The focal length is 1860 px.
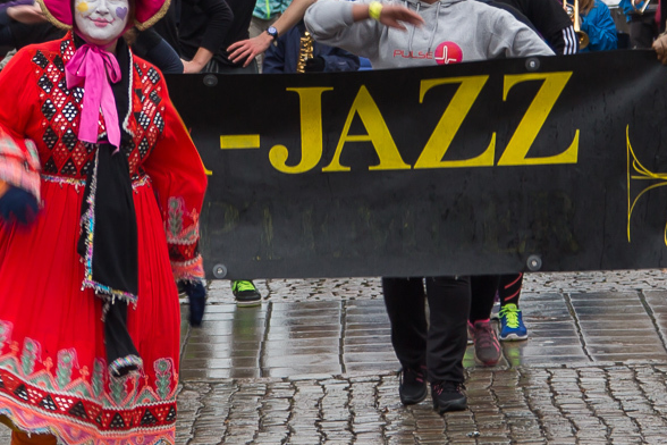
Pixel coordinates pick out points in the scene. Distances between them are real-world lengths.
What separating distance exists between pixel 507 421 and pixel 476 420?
0.11m

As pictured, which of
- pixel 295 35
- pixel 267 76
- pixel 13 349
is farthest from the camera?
pixel 295 35

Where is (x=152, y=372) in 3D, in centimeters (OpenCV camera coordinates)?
(-50, 42, 519)

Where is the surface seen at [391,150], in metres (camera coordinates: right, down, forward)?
(0.22, -0.27, 6.91)

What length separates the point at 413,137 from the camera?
6.90 metres

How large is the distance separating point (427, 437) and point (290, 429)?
521mm

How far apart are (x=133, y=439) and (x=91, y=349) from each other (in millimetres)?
285

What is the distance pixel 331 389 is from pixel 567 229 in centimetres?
124

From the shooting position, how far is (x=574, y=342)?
8.41 meters

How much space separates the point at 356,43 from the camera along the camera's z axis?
22.9 feet

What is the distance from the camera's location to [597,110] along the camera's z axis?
6.87m

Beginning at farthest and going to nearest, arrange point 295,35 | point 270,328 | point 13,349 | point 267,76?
point 295,35 > point 270,328 > point 267,76 > point 13,349

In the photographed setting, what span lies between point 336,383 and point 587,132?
155 cm

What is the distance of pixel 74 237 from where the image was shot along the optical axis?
16.5 ft

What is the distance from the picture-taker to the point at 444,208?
6.91 m

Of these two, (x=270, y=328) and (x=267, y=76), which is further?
(x=270, y=328)

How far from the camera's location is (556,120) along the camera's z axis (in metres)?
6.87

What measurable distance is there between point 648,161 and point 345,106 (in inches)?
44.8

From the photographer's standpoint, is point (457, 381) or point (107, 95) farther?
point (457, 381)

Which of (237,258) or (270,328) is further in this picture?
(270,328)

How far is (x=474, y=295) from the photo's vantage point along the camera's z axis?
7981mm

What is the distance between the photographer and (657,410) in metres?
7.04

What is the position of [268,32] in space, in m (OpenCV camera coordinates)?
(-0.30, -0.88, 8.56)
